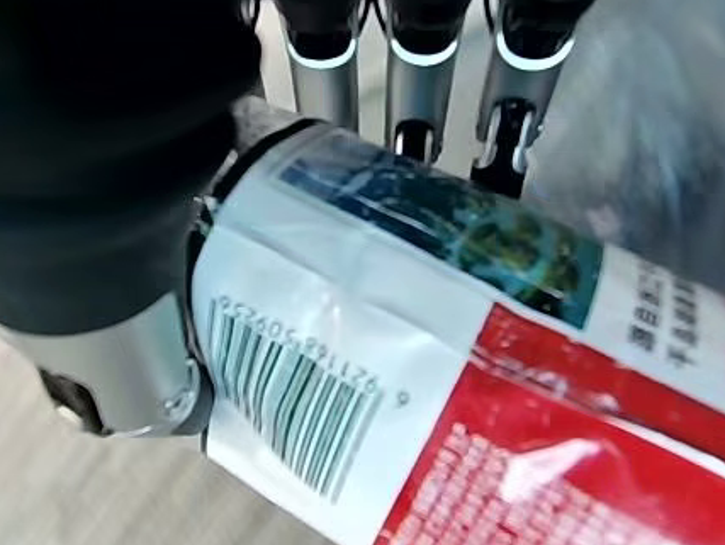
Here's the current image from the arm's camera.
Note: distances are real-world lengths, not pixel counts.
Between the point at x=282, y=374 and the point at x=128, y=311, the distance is 3 cm.
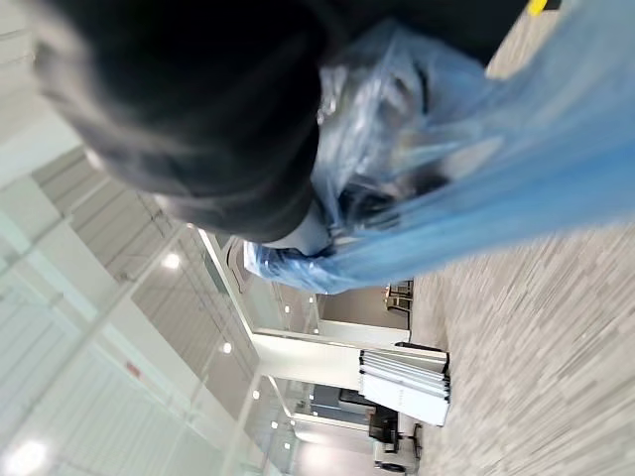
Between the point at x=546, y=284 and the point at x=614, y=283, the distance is 38 cm.
